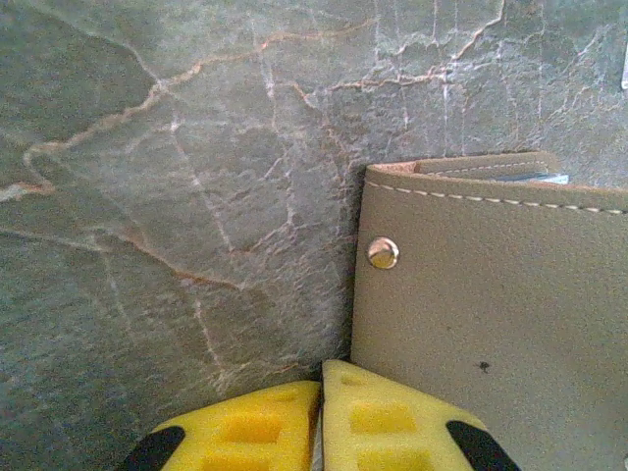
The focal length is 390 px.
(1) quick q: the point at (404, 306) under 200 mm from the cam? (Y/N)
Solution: Y
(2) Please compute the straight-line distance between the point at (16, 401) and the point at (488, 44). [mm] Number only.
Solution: 111
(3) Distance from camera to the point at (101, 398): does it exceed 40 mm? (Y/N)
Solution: Y
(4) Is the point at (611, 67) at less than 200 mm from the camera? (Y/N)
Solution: Y
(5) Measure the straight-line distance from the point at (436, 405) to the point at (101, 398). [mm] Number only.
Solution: 57
